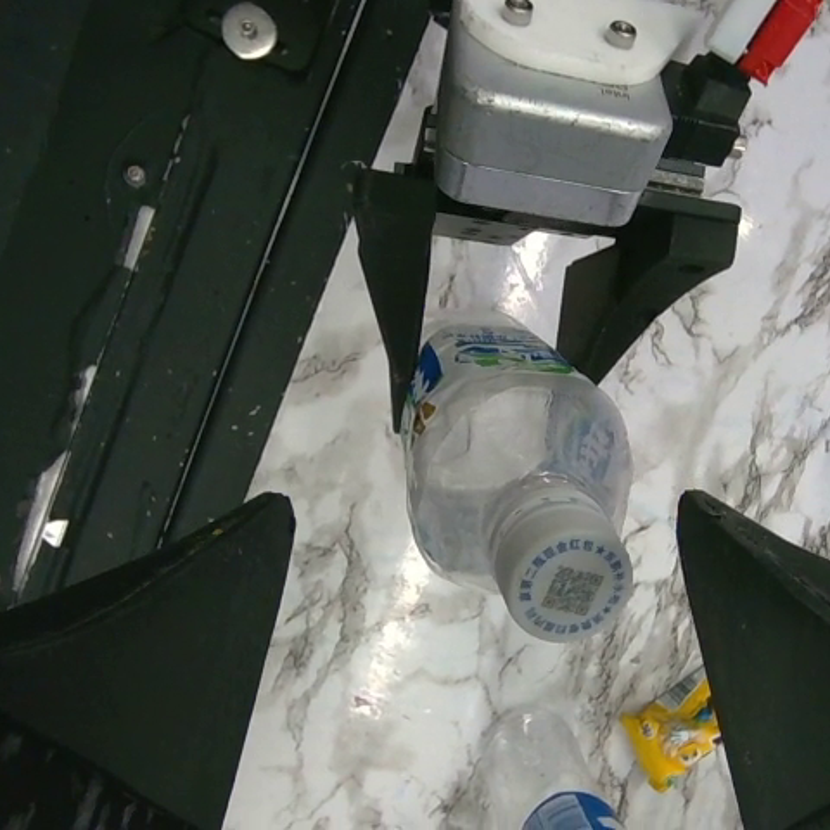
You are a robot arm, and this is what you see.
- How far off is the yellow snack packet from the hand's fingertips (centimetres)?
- about 35.3cm
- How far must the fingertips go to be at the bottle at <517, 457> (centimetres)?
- about 3.5cm
